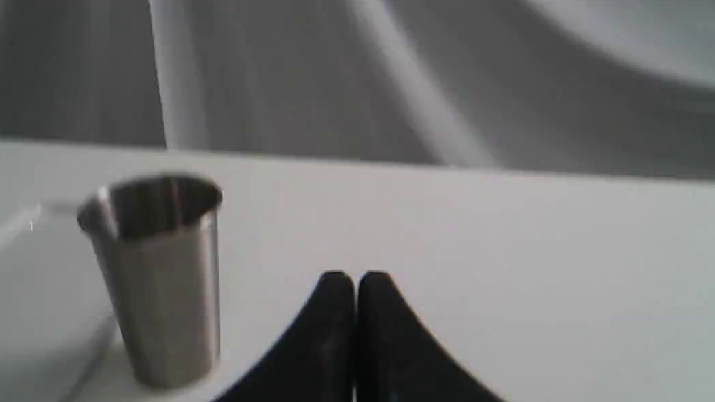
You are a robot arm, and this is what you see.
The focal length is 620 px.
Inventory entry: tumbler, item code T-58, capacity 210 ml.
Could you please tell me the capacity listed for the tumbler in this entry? The listed capacity is 210 ml.
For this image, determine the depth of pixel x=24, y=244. 0.603 metres.
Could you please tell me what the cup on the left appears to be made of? Metal, probably stainless steel
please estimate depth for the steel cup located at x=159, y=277 0.396 metres.
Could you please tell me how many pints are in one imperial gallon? Eight pints
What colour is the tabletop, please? White or very light grey
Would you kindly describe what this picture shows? A shiny metal cup stands on the left of a pale tabletop, with dark gripper fingers at the bottom and a draped grey fabric-like backdrop behind.
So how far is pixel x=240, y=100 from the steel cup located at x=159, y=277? 1.197 metres.
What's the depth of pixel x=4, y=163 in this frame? 0.765 metres.
